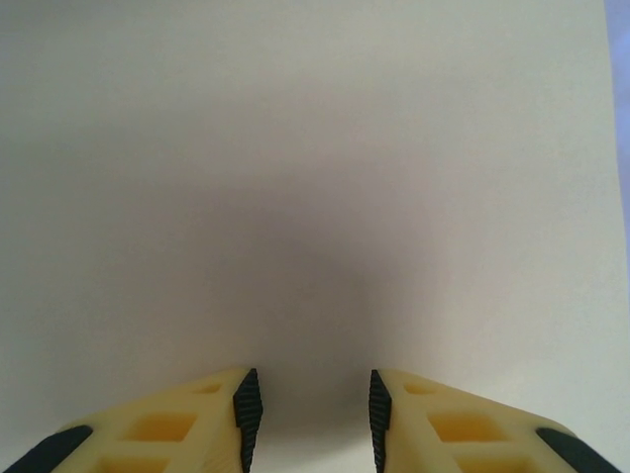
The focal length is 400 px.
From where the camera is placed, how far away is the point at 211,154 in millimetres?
83

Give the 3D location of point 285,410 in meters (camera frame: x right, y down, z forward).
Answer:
(-0.007, 0.040, 0.090)

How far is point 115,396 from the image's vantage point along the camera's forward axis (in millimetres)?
88

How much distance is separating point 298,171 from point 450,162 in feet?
0.11

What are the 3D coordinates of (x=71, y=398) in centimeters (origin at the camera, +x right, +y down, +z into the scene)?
(-5.5, 3.6, 8.7)

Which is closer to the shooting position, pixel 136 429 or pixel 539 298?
pixel 136 429

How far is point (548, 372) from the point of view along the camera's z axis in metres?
0.10

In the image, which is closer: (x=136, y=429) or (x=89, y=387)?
(x=136, y=429)

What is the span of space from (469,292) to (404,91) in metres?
0.05

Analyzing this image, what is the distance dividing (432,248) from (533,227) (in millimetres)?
26

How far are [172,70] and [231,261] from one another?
4.1 cm

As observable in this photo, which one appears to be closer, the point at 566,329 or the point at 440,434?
the point at 440,434

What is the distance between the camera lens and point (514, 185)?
0.09m

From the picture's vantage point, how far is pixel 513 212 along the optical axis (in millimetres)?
95

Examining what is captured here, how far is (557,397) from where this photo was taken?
0.343ft

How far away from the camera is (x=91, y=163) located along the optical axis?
8.0 cm

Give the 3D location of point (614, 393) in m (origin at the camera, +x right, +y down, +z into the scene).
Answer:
(0.081, 0.043, 0.107)

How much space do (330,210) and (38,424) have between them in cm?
8.1

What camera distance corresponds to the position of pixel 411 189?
9.0 centimetres

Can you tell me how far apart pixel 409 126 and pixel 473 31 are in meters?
0.03

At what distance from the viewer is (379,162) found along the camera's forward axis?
8.8 centimetres
